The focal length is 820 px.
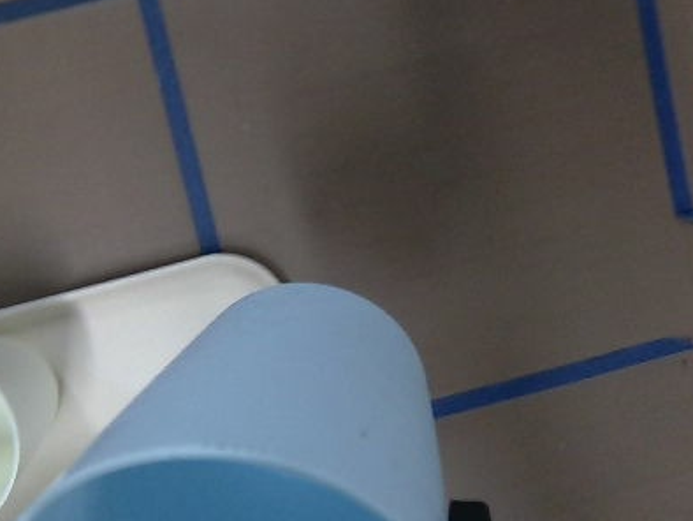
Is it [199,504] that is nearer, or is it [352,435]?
[352,435]

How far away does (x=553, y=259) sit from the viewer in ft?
1.37

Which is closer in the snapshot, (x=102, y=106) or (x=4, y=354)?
(x=4, y=354)

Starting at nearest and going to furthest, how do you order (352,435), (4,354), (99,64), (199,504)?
(352,435)
(199,504)
(4,354)
(99,64)

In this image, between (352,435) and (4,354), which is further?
(4,354)

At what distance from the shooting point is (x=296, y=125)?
407 mm

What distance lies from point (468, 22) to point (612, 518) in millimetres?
271

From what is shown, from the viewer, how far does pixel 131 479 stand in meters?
0.15

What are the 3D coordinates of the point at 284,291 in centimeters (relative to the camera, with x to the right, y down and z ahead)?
(-1.3, 0.7, 17.5)

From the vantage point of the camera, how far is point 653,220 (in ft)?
1.36

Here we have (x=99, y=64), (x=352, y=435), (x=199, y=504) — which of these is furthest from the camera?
(x=99, y=64)

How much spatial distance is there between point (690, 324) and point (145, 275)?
28.1 cm

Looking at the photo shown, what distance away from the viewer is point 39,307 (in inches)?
15.82

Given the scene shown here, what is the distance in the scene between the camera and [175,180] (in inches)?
16.05

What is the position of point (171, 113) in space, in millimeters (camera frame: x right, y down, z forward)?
(-86, -72, 404)

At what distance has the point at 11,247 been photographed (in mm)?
408

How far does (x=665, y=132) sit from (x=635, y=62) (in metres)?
0.04

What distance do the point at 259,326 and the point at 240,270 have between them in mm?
260

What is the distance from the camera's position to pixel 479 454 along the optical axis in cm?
42.5

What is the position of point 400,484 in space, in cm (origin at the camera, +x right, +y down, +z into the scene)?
(0.8, 3.3, 12.1)

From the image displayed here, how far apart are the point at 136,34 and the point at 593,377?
0.947 feet

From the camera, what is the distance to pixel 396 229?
1.355 ft

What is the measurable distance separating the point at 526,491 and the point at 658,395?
0.284ft
